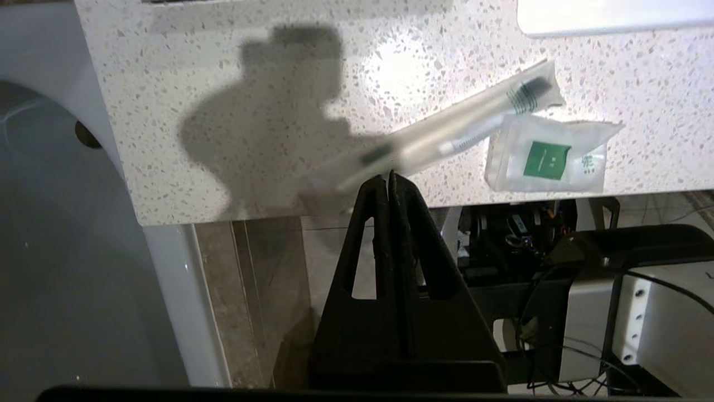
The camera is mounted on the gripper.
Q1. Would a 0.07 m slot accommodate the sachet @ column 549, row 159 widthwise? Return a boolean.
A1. true

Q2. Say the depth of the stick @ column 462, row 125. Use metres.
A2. Around 0.283 m.

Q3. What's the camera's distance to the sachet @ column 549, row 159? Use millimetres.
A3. Around 273 mm.

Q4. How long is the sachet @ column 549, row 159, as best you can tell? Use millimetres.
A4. Approximately 88 mm.

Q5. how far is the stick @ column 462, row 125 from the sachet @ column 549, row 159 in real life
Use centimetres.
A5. Roughly 6.8 cm.

